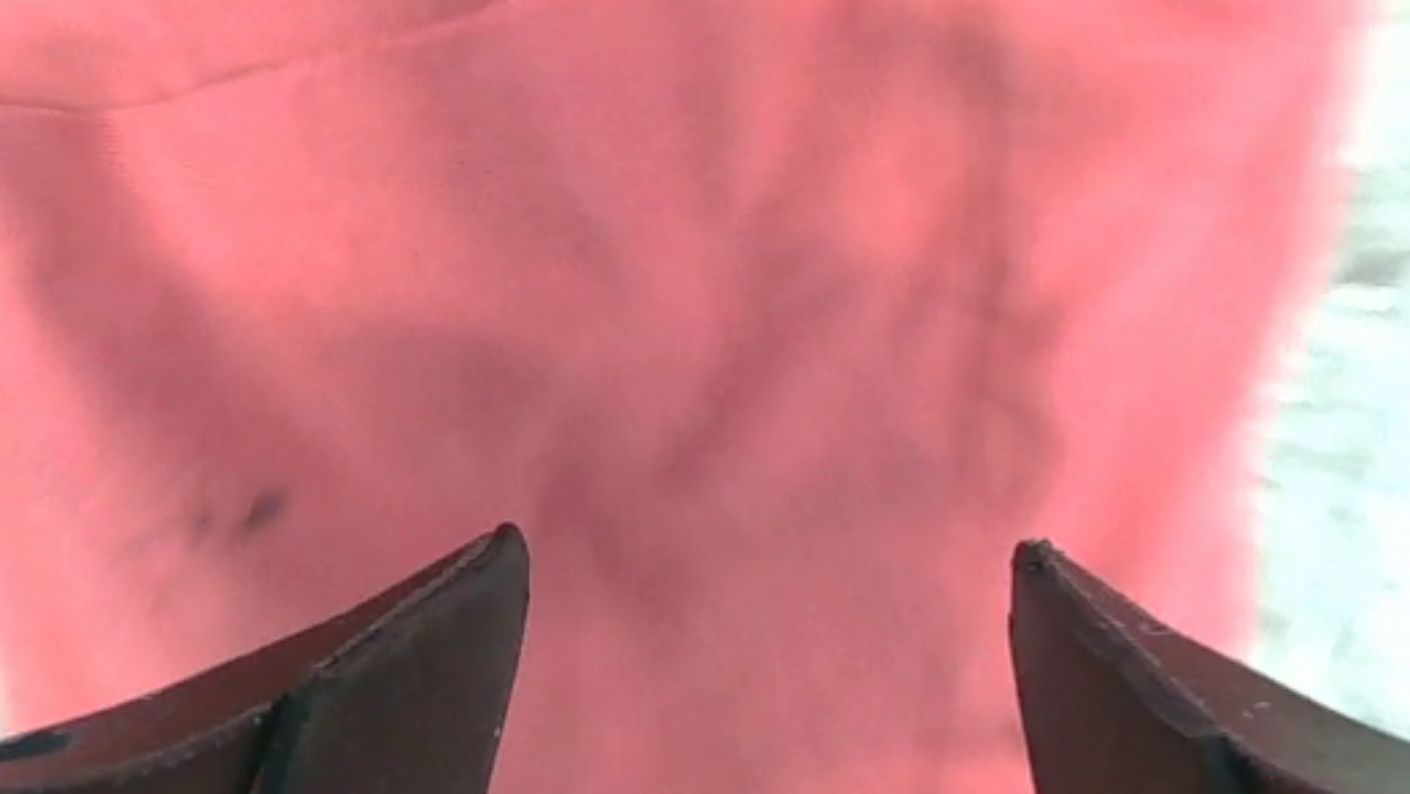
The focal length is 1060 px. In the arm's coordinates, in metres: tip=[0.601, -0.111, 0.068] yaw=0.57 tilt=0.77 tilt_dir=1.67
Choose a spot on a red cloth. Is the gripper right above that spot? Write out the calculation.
Red cloth: pixel (776, 193)
Spot straight below the gripper: (669, 481)
Error right in the picture ≈ 0.018 m
Error up in the picture ≈ 0.051 m
Picture right, in the arm's axes = (cos(yaw), sin(yaw)) = (cos(0.57), sin(0.57)) = (0.842, 0.540)
Picture up, in the arm's axes = (-sin(yaw), cos(yaw)) = (-0.540, 0.842)
Move = error right × picture right + error up × picture up = 0.018 × (0.842, 0.540) + 0.051 × (-0.540, 0.842) = (-0.012, 0.053) m
Goal = tip + move = (0.601, -0.111) + (-0.012, 0.053) = (0.589, -0.058) m
Distance to move = √((-0.012)² + 0.053²) = 0.054 m
Lined up (within 0.02 m)? 0.054 ≥ 0.02, so no
